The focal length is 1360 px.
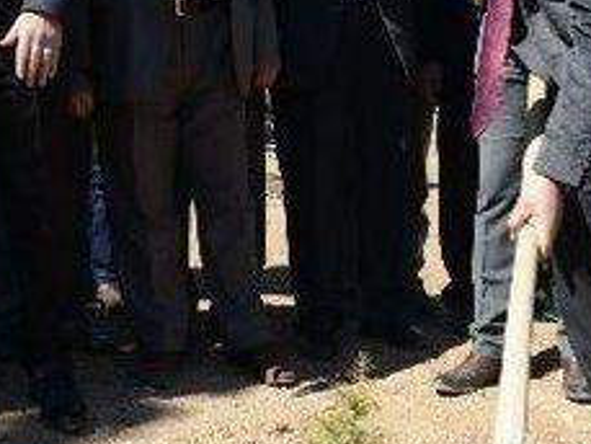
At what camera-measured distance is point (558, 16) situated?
323cm

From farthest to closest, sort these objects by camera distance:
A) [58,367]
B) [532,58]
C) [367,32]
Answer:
[367,32] → [58,367] → [532,58]

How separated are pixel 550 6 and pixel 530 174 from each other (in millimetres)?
512

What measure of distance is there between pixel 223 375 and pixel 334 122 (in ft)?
3.17

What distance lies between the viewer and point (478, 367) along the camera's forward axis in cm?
435

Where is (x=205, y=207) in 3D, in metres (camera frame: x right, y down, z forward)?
(-0.29, -0.05, 4.42)

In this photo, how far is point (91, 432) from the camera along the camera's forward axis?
159 inches

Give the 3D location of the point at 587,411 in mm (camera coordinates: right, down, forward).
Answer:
(900, 584, 4206)

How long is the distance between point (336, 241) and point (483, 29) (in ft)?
4.63

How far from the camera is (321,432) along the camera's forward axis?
3492mm

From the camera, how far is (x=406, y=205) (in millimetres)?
4956

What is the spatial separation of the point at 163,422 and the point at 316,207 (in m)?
1.05

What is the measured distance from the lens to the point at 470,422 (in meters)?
4.11

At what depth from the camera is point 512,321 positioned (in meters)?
2.97

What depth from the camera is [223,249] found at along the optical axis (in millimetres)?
4433

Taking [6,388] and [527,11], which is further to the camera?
[6,388]

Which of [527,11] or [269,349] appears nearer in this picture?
[527,11]

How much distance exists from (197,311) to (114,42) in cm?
142

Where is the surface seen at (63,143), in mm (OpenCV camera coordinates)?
(-692, -236, 4085)

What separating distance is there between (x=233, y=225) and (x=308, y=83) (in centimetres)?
62

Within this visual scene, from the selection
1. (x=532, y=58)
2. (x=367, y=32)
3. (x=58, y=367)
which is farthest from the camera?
(x=367, y=32)

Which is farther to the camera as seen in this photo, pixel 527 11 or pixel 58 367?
pixel 58 367

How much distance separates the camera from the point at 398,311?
16.2ft
